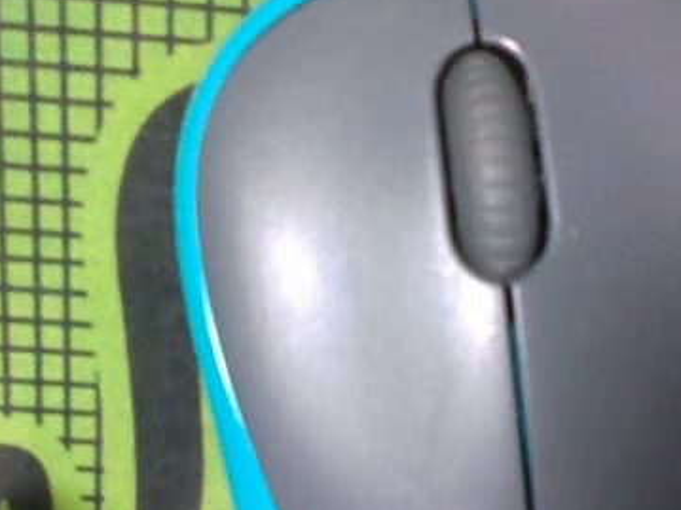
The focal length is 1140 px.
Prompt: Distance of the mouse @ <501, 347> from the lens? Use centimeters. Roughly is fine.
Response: Close to 10 cm.

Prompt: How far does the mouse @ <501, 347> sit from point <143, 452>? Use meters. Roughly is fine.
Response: Approximately 0.06 m.

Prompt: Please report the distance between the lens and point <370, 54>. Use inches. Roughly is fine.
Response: That's 4 in.

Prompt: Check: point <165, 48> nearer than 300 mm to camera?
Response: yes

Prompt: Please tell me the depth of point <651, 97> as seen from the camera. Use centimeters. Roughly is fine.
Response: Its depth is about 10 cm.

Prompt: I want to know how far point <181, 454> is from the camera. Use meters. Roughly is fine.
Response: 0.14 m, roughly.

